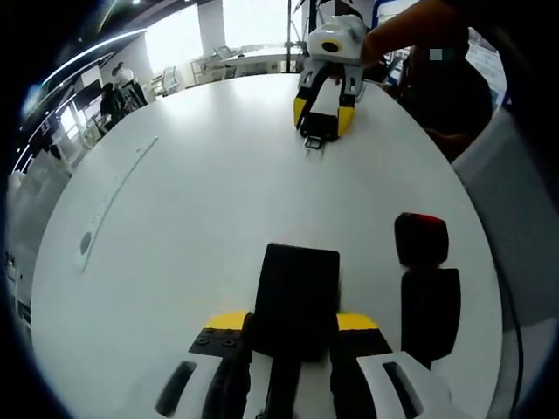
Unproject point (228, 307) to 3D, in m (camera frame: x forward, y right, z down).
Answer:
(0.129, -0.047, 0.065)

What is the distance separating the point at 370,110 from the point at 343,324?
406 millimetres

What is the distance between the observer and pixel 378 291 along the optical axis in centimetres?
13.2

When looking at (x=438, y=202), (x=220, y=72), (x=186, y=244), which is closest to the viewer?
(x=186, y=244)

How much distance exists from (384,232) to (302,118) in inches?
7.75

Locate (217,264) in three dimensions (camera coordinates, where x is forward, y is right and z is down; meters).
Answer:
(0.148, -0.061, 0.034)

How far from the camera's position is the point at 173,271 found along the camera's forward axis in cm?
14.4

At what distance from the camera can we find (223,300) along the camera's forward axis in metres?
0.132

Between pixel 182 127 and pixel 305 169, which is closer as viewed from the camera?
pixel 305 169

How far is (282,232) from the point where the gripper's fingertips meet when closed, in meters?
0.071

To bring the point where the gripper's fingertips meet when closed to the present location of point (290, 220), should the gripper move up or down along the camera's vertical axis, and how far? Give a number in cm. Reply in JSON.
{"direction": "up", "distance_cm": 6.3}

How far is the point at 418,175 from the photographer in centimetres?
20.6

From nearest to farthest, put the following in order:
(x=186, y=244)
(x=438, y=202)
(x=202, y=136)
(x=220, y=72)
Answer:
(x=186, y=244)
(x=438, y=202)
(x=202, y=136)
(x=220, y=72)

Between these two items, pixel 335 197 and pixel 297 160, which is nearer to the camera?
pixel 335 197

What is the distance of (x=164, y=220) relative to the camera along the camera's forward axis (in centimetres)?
17.4

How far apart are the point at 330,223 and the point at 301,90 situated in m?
0.210

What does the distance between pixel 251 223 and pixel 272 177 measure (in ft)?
0.202

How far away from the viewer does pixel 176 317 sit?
0.400 feet

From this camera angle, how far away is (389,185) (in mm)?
193

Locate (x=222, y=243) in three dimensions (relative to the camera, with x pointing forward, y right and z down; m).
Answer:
(0.158, -0.060, 0.017)

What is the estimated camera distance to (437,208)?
6.95 inches

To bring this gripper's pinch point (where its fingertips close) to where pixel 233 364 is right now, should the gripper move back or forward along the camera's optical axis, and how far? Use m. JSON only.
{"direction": "back", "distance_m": 0.062}

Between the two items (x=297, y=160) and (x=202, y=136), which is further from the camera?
(x=202, y=136)

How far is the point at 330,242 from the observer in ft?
0.516

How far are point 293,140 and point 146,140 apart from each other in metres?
0.346

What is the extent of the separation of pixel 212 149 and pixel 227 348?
0.253 metres

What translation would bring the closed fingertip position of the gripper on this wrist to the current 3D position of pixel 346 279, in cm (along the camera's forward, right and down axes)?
(2.4, 4.2, -1.4)
